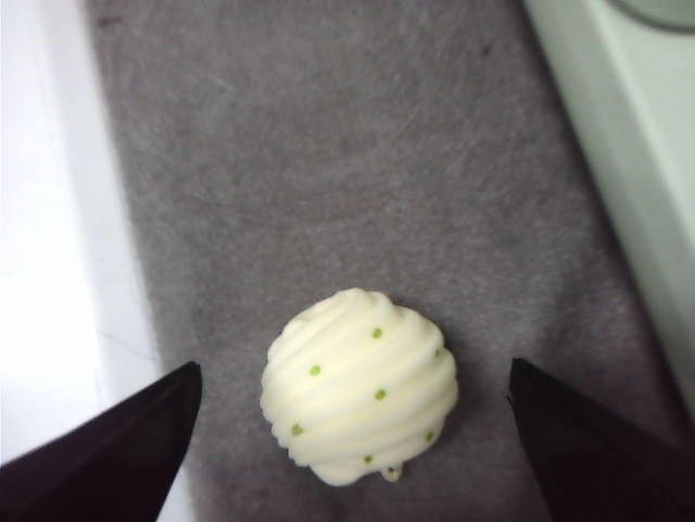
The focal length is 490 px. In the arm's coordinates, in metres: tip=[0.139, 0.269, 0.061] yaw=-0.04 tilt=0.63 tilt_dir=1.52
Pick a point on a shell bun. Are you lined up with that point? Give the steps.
Shell bun: pixel (361, 399)
Spot straight below the gripper: (359, 378)
Error right in the picture ≈ 0.000 m
Error up in the picture ≈ -0.005 m
Picture right, in the arm's axes = (cos(yaw), sin(yaw)) = (cos(-0.04), sin(-0.04)) = (0.999, -0.040)
Picture up, in the arm's axes = (-sin(yaw), cos(yaw)) = (0.040, 0.999)
Move = error right × picture right + error up × picture up = 0.000 × (0.999, -0.040) + (-0.005) × (0.040, 0.999) = (0.000, -0.005) m
Goal = tip + move = (0.139, 0.269) + (0.000, -0.005) = (0.139, 0.264) m
Distance to move = √(0.000² + (-0.005)²) = 0.005 m
Lined up (within 0.02 m)? 0.005 < 0.02, so yes
